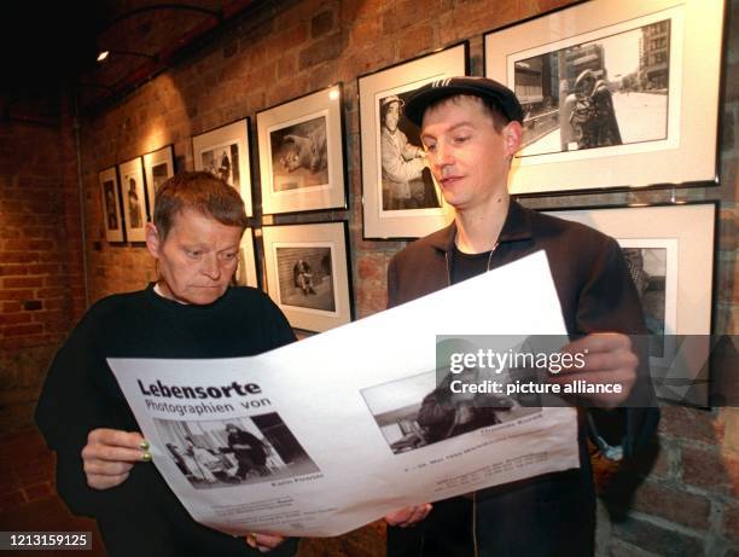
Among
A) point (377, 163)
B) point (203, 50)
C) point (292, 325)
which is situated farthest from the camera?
point (203, 50)

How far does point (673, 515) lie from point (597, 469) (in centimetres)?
18

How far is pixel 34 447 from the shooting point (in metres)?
3.33

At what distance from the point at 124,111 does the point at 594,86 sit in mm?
3294

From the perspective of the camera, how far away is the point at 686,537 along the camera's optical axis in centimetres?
105

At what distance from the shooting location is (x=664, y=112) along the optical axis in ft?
3.24

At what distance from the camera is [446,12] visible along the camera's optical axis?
4.51ft

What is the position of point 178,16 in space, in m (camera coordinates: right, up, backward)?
(-1.14, 1.56, -2.71)

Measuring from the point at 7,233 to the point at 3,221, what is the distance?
0.33ft

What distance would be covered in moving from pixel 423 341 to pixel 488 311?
0.08 metres

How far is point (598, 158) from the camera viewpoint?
109 cm

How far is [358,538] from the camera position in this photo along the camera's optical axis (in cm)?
181

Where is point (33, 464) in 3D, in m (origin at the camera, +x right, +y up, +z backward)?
(-2.26, -1.25, -3.05)

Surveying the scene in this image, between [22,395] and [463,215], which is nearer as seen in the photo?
[463,215]

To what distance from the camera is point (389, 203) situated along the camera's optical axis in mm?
1583

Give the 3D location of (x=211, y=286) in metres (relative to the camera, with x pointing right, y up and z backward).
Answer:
(-0.34, -0.02, -0.99)

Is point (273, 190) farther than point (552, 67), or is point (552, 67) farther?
point (273, 190)

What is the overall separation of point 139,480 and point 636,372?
0.94 metres

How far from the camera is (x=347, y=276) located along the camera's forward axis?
5.81 feet

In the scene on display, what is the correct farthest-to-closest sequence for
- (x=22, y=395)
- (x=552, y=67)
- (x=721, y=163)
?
(x=22, y=395) → (x=552, y=67) → (x=721, y=163)

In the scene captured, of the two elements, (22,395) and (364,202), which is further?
(22,395)

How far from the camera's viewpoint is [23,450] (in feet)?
10.8

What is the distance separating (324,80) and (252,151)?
1.77ft
